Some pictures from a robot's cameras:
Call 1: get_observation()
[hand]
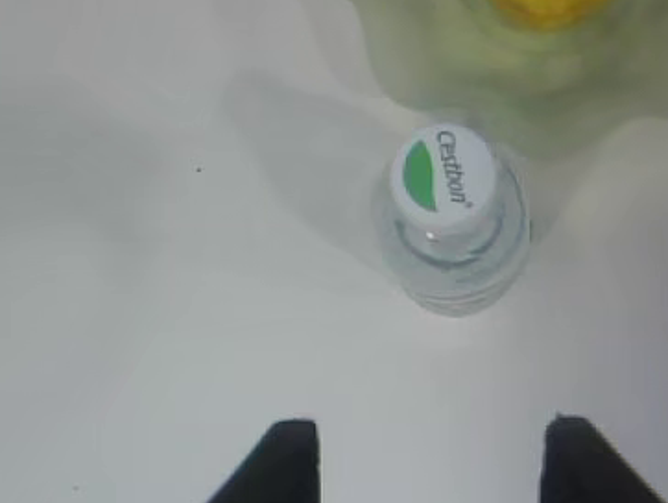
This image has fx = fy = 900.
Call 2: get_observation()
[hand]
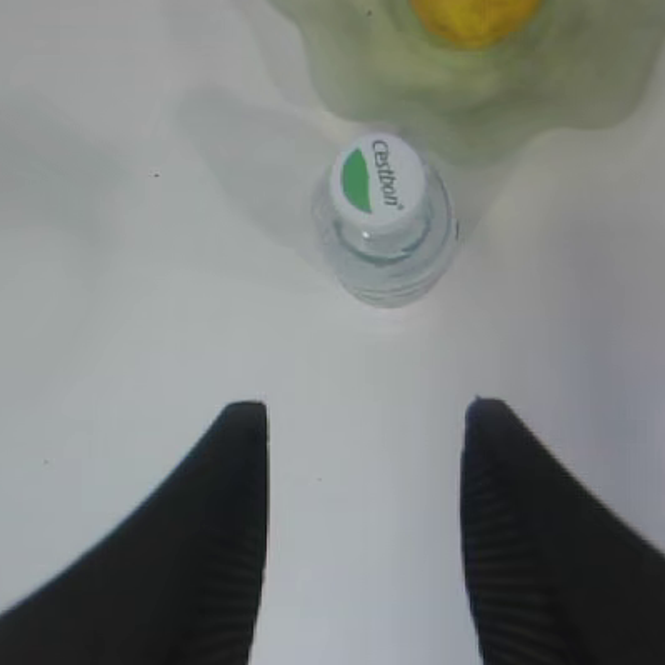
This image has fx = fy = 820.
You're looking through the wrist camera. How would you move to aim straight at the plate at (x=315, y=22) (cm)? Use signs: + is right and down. -2.2, -2.7
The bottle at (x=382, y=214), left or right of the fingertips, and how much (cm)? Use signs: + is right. +0.7
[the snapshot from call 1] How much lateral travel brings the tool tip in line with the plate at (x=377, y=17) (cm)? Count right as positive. -2.1
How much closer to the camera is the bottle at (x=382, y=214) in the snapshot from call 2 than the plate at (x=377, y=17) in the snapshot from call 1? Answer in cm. 16.7
